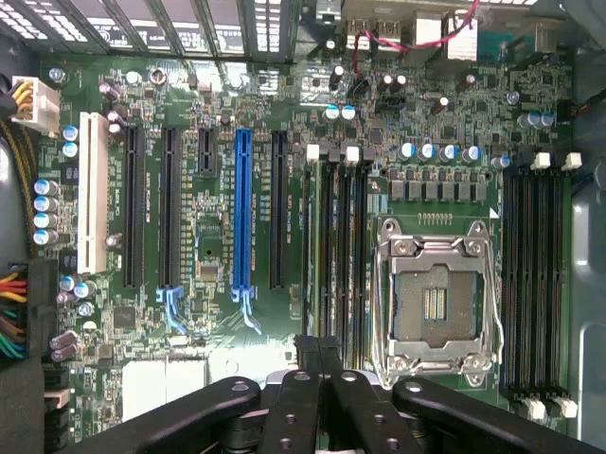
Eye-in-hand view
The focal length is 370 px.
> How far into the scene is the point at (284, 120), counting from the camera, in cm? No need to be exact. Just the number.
22
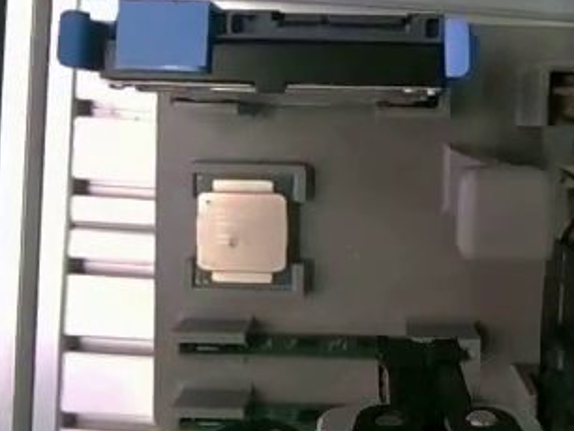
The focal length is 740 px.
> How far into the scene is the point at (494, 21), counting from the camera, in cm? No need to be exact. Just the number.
35
